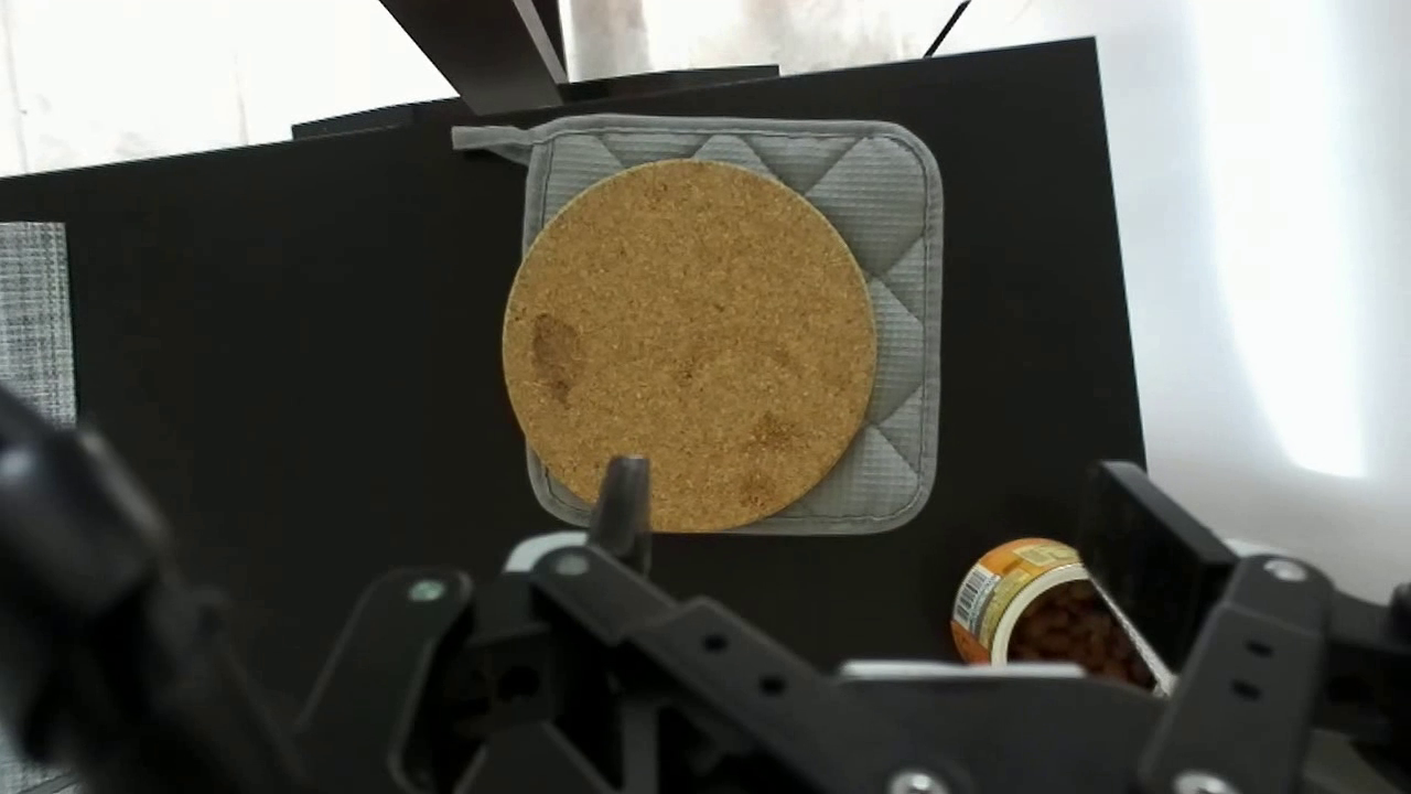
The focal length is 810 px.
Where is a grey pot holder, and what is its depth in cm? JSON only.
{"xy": [854, 163], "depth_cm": 39.4}
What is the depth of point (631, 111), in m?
0.40
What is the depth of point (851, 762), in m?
0.07
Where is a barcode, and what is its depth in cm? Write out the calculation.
Location: (977, 588)
Edge pixels: (962, 623), (985, 569)
Span in the image = sqrt((985 - 962)^2 + (623 - 569)^2) = 59 px
Physical span: about 2.8 cm
Depth = focal length * physical span / span in the image = 810 * 2.8 / 59 = 38.4 cm
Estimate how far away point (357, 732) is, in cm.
8.3
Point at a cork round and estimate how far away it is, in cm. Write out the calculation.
Location: (692, 334)
Edge pixels: (518, 272), (862, 418)
Span in the image = sqrt((862 - 518)^2 + (418 - 272)^2) = 374 px
Physical span: about 18.0 cm
Depth = focal length * physical span / span in the image = 810 * 18.0 / 374 = 39.0 cm
